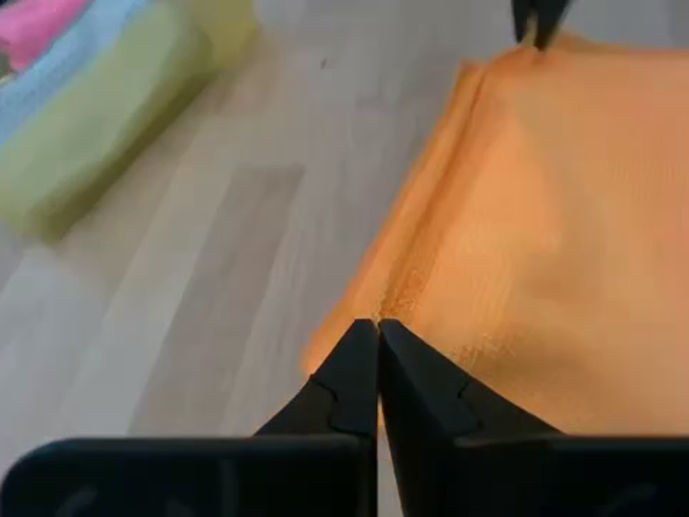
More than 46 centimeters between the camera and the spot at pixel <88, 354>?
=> no
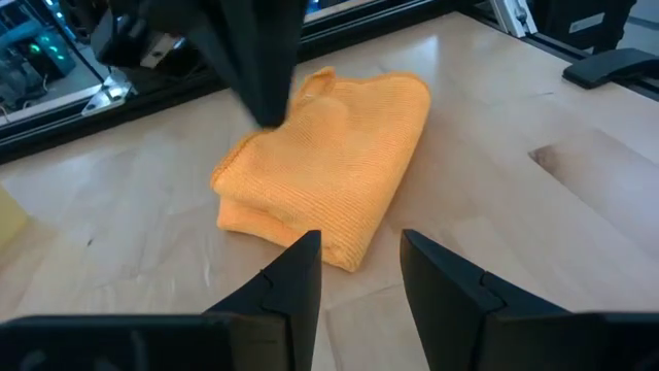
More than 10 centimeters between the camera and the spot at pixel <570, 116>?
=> yes
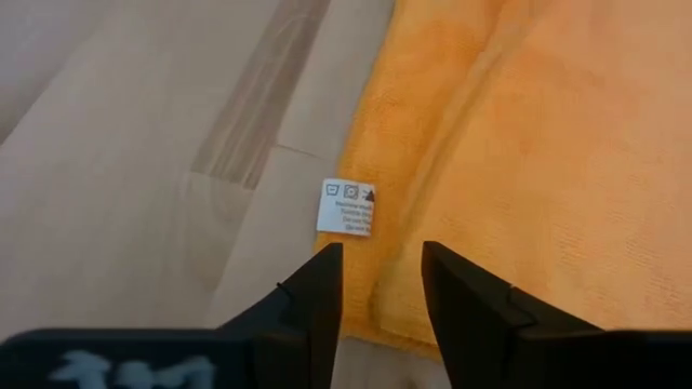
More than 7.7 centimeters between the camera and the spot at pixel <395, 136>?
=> yes
